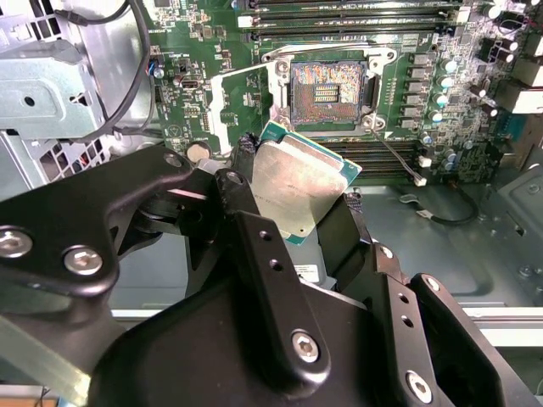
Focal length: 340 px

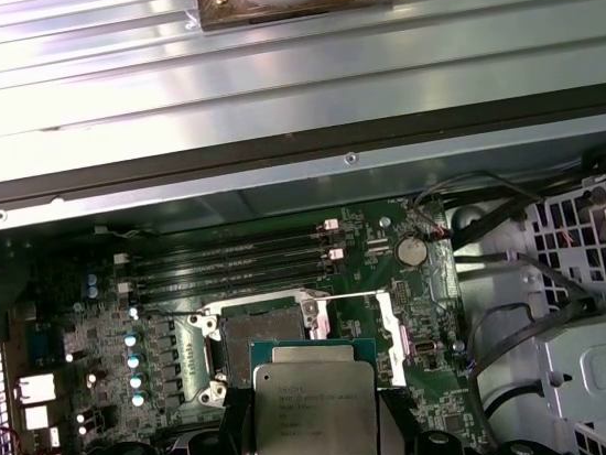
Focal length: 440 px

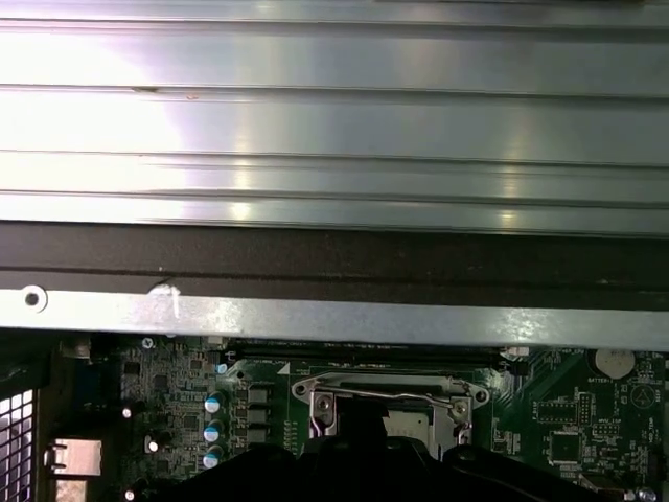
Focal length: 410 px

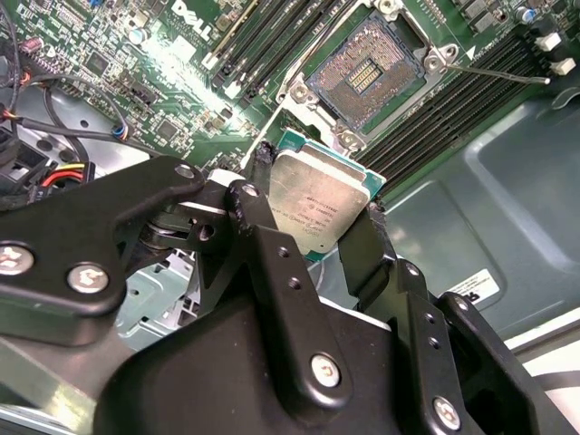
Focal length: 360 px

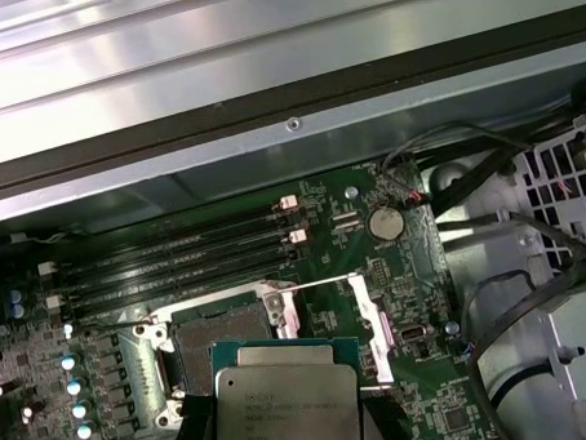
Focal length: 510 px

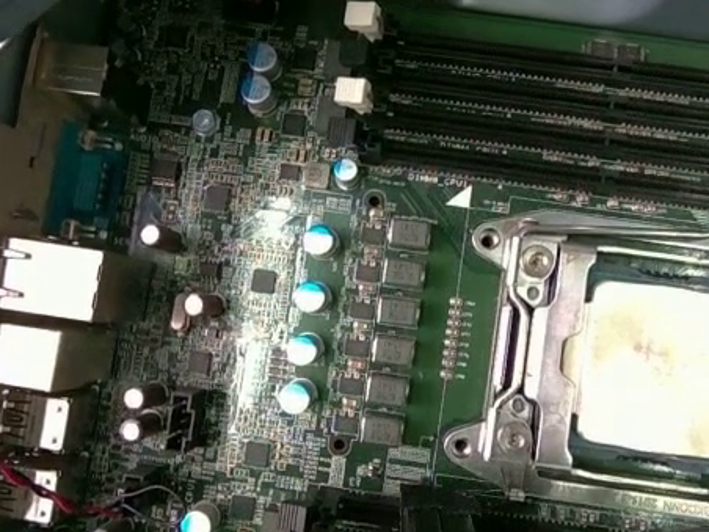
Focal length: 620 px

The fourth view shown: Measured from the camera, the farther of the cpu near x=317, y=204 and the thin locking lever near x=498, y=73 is the thin locking lever.
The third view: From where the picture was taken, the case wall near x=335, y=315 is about 69 mm away.
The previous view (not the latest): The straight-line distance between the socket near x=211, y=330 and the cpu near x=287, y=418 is 160 mm.
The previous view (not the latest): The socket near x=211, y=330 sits 303 mm from the camera.
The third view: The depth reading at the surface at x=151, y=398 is 220 mm.
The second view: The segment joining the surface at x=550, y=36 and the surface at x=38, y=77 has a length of 402 mm.
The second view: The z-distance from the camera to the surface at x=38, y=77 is 339 mm.
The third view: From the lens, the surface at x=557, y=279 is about 68 mm away.
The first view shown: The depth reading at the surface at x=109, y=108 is 298 mm.
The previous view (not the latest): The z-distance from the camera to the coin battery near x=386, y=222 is 311 mm.
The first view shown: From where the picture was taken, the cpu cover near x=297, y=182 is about 144 mm away.
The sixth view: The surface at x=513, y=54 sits 167 mm from the camera.
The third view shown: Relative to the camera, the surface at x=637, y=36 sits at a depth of 238 mm.
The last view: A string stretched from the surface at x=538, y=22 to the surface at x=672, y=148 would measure 50 mm.
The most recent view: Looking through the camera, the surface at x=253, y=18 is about 178 mm away.
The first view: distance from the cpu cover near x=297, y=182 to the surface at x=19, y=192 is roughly 217 mm
